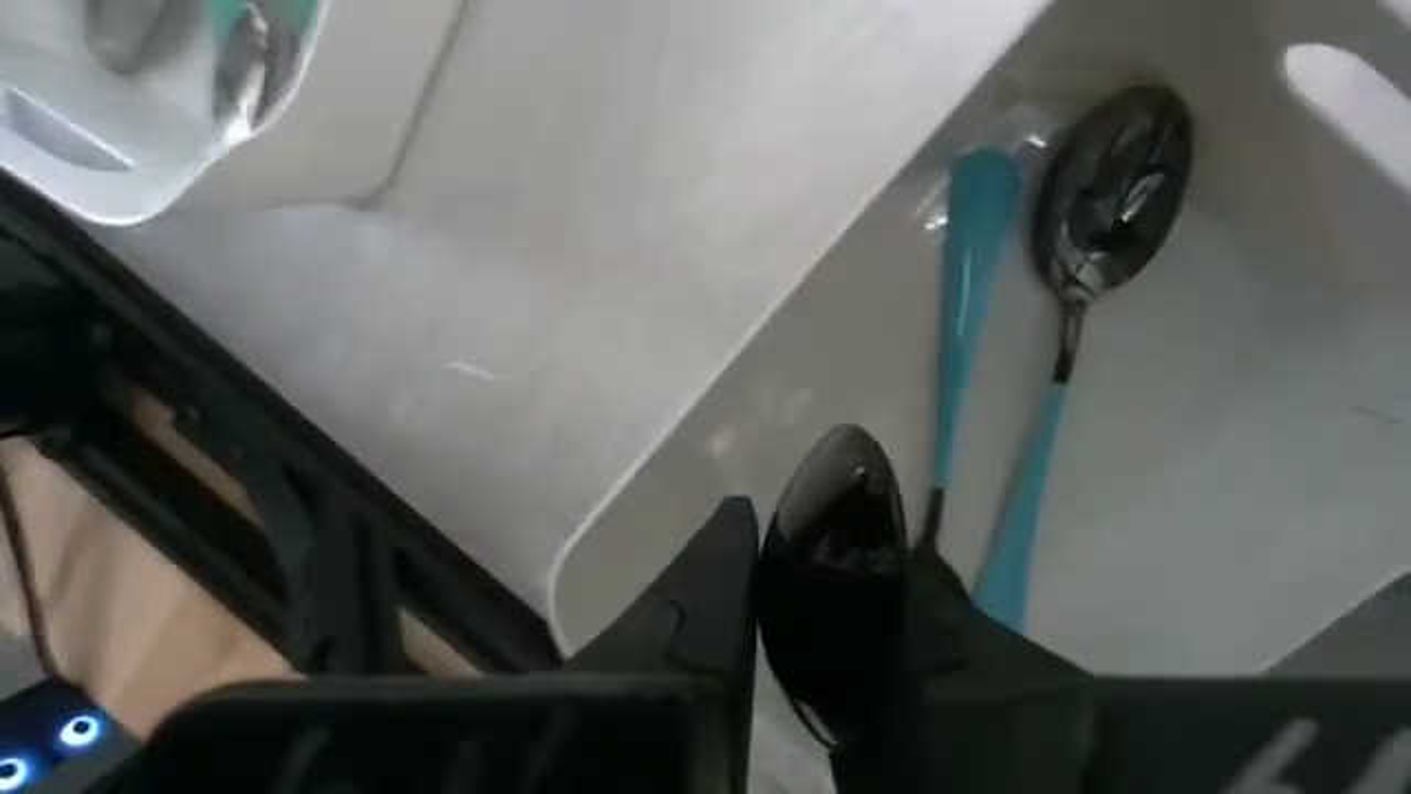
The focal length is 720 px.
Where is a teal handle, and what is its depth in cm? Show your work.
Position in the image: (986, 179)
Opposite edges: (942, 489), (991, 150)
Size in pixels = √((991 - 942)² + (489 - 150)²) = 343 px
Actual size ≈ 10.1 cm
Distance = focal length · actual size / size in pixels = 720 · 10.1 / 343 = 21.2 cm
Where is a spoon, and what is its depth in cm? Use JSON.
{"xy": [1118, 173], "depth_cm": 18.7}
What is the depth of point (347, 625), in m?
0.214
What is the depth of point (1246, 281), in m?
0.198
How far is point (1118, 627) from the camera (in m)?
0.229
